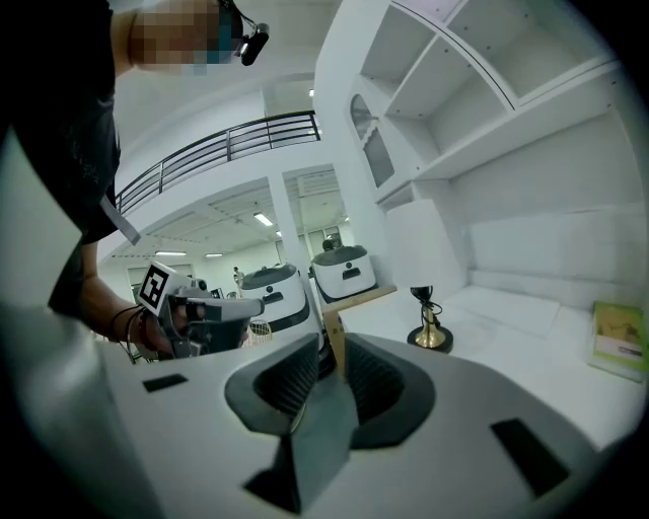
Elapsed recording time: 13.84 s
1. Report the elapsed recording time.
The elapsed recording time is 13.84 s.
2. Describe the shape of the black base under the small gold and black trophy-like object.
Round, like a disc
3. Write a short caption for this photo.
Gripper above a white desk with shelves
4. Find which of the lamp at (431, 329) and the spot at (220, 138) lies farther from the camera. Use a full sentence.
Between the lamp at (431, 329) and the spot at (220, 138), the object deeper in the scene is the spot at (220, 138).
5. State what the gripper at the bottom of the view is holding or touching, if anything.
The gripper doesn't appear to be holding or touching anything.
